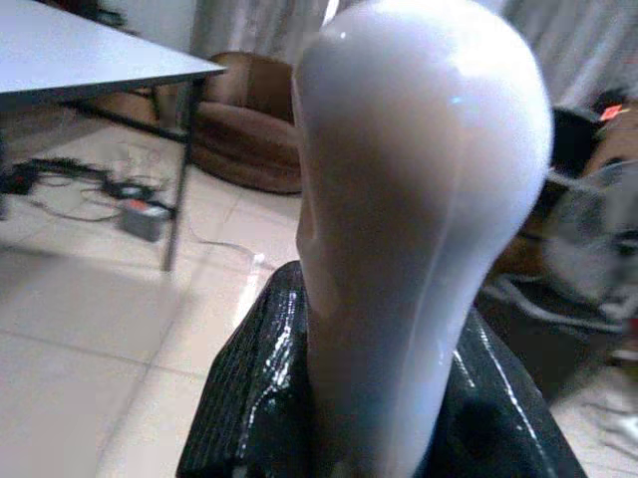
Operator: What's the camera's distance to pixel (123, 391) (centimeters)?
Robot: That's 85.9cm.
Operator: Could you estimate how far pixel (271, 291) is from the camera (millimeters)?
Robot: Approximately 72mm.
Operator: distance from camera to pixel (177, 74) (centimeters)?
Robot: Somewhere near 78.9cm.
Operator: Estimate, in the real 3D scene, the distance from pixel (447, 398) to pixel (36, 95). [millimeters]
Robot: Around 551mm, point to point.
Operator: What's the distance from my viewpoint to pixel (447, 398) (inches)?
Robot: Depth: 2.3in.
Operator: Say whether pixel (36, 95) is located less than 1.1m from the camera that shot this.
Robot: yes
